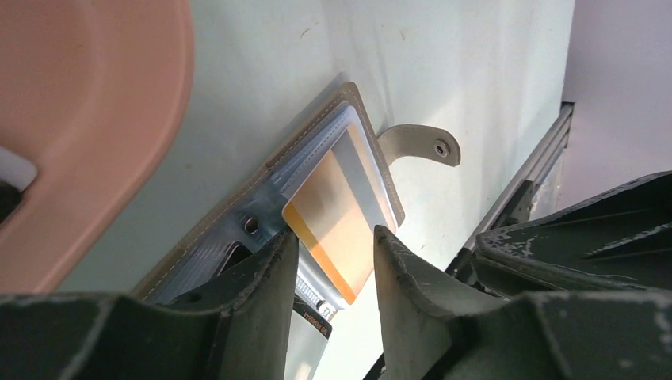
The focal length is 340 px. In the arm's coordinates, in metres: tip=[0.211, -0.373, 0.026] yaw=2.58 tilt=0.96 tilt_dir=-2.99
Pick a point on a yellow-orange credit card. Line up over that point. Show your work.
Yellow-orange credit card: at (333, 214)
Where the gripper would land: (320, 226)
Gap right in the image ≈ 0.009 m
Gap up in the image ≈ 0.002 m
Image right, in the arm's axes = (cos(yaw), sin(yaw)) = (cos(2.58), sin(2.58)) = (-0.846, 0.533)
Image up, in the arm's axes = (-sin(yaw), cos(yaw)) = (-0.533, -0.846)
Move = gap right × image right + gap up × image up = 0.009 × (-0.846, 0.533) + 0.002 × (-0.533, -0.846) = (-0.009, 0.003) m
Goal = tip + move = (0.211, -0.373) + (-0.009, 0.003) = (0.202, -0.370) m
Distance to move = √((-0.009)² + 0.003²) = 0.009 m
Lined up already (within 0.02 m)? 0.009 < 0.02, so yes
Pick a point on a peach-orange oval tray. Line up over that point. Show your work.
Peach-orange oval tray: at (94, 118)
Where the gripper would land: (320, 226)
Gap right in the image ≈ -0.077 m
Gap up in the image ≈ 0.054 m
Image right, in the arm's axes = (cos(yaw), sin(yaw)) = (cos(2.58), sin(2.58)) = (-0.846, 0.533)
Image up, in the arm's axes = (-sin(yaw), cos(yaw)) = (-0.533, -0.846)
Move = gap right × image right + gap up × image up = -0.077 × (-0.846, 0.533) + 0.054 × (-0.533, -0.846) = (0.036, -0.087) m
Goal = tip + move = (0.211, -0.373) + (0.036, -0.087) = (0.247, -0.460) m
Distance to move = √(0.036² + (-0.087)²) = 0.094 m
Lined up already (within 0.02 m)? 0.094 ≥ 0.02, so no
